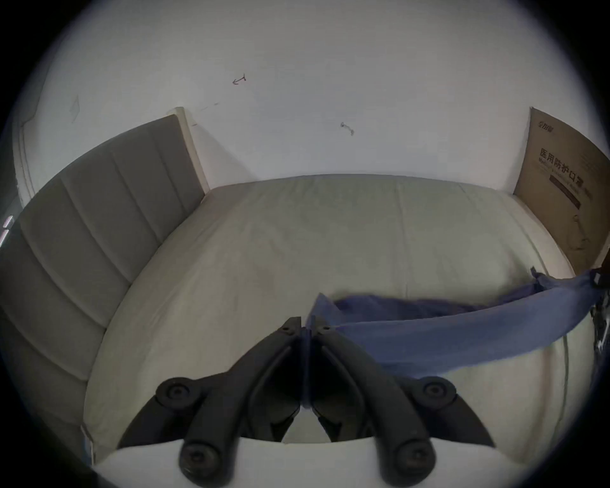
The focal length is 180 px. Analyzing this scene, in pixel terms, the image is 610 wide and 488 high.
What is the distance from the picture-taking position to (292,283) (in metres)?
0.287

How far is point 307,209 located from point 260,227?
0.126 metres

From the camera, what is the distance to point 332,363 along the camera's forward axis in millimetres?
69

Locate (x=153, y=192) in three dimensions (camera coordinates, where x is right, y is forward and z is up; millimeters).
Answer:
(-452, 401, 156)

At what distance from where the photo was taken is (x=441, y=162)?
1.653ft

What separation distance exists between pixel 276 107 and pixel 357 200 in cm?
40.3

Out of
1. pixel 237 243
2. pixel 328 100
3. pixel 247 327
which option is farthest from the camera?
pixel 328 100

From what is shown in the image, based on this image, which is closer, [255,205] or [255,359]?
[255,359]

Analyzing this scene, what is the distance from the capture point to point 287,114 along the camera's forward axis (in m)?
0.488

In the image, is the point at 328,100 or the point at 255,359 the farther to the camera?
the point at 328,100

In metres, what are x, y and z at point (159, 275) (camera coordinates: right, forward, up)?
(-0.342, 0.334, -0.073)

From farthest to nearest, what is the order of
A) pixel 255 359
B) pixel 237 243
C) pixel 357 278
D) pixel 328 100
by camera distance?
pixel 328 100
pixel 237 243
pixel 357 278
pixel 255 359

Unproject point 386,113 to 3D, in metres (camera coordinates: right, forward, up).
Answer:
(0.258, 0.441, 0.419)

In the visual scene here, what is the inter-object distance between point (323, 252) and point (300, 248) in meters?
0.046

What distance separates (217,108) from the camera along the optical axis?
1.546 ft

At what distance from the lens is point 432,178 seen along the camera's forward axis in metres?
0.550

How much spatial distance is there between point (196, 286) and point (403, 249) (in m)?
0.399

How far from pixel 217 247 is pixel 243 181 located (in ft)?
1.276

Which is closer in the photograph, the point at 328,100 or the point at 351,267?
the point at 351,267

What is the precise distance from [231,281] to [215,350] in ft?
0.411

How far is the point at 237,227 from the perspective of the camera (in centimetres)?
43.0

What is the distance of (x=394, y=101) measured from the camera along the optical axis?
40.4cm

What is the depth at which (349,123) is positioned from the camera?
0.487 meters
